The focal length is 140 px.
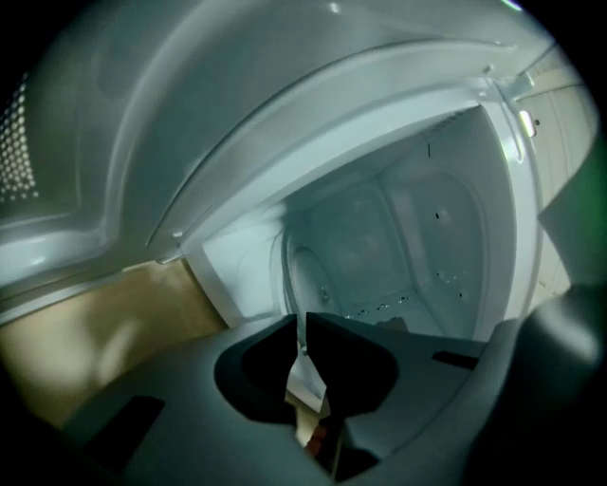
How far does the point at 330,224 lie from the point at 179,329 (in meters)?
0.291

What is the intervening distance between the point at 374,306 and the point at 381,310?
0.069 feet

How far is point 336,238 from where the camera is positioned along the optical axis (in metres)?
0.302

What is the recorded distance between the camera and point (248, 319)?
115mm

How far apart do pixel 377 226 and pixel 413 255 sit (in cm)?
9.7

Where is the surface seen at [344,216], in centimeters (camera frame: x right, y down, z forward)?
(9.0, -5.7, 29.3)

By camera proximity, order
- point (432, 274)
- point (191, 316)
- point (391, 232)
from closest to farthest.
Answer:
point (191, 316) → point (432, 274) → point (391, 232)

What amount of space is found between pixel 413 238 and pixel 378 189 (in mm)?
117

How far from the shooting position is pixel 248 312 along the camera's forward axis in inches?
4.52

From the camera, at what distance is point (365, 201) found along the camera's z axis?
0.276 m

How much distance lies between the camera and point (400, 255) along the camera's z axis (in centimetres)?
27.7

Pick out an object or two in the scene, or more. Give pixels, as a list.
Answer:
- clear glass plate [295, 285]

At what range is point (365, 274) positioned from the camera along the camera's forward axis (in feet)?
0.983

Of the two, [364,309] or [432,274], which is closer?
[432,274]

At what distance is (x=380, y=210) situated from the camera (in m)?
0.270

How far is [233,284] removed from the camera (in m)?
0.115

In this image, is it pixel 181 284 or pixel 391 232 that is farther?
pixel 391 232

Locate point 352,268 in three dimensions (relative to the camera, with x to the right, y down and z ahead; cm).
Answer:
(11.0, 5.4, 30.4)
